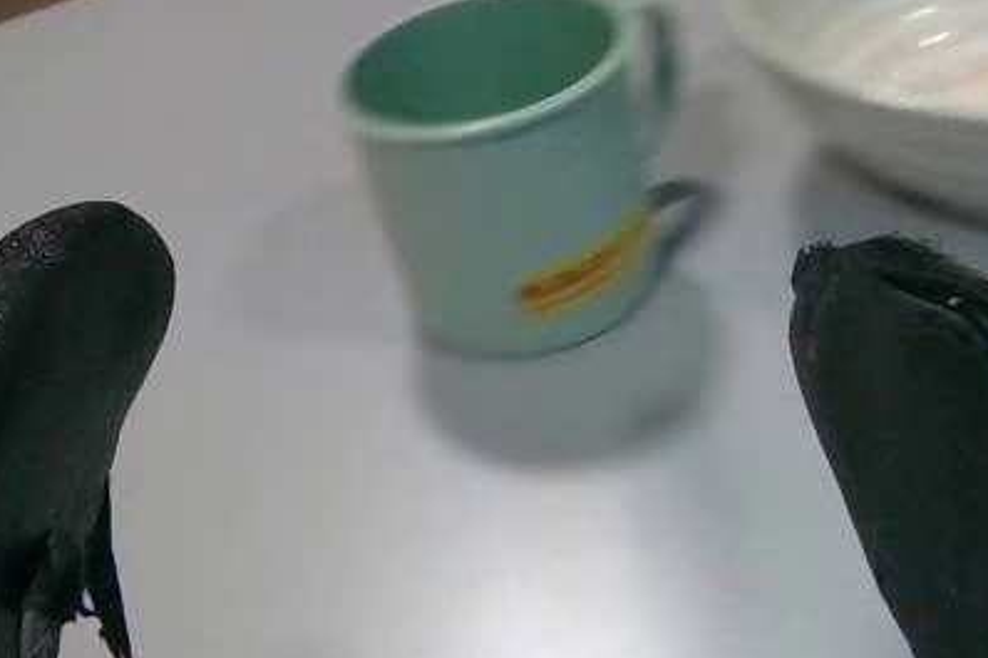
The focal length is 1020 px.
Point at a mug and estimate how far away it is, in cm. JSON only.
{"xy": [539, 254], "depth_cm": 26.3}
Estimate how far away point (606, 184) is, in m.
0.260
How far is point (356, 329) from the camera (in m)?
0.314
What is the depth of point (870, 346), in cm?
8.6
